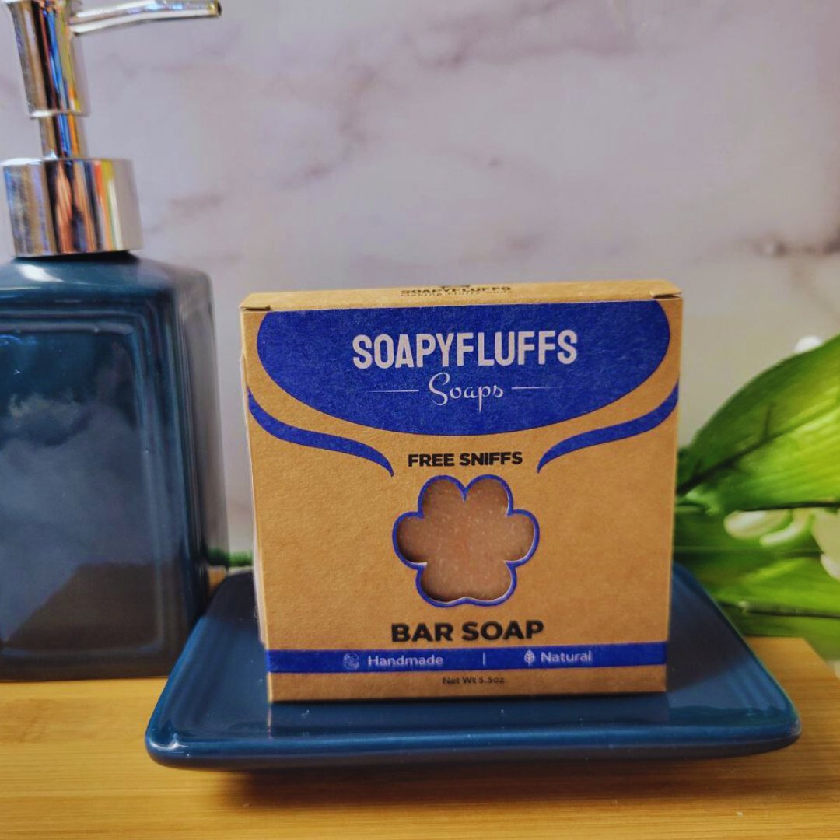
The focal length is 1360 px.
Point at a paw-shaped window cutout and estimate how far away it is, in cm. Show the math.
Pixel: (466, 541)
Endpoints: (394, 546), (538, 536)
Apparent size = sqrt((538 - 394)^2 + (546 - 536)^2) = 144 px
Real size ≈ 2.9 cm
Distance = focal length * real size / apparent size = 1360 * 2.9 / 144 = 27.4 cm
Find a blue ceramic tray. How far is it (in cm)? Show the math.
Pixel: (463, 728)
Endpoints: (156, 708), (786, 703)
Apparent size = sqrt((786 - 156)^2 + (708 - 703)^2) = 630 px
Real size ≈ 12.5 cm
Distance = focal length * real size / apparent size = 1360 * 12.5 / 630 = 27.0 cm
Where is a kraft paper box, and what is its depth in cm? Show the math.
Pixel: (463, 489)
Endpoints: (259, 539), (675, 432)
Apparent size = sqrt((675 - 259)^2 + (539 - 432)^2) = 430 px
Real size ≈ 8.4 cm
Distance = focal length * real size / apparent size = 1360 * 8.4 / 430 = 26.6 cm
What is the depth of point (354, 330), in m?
0.258
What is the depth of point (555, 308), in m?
0.256
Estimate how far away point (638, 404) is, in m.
0.262
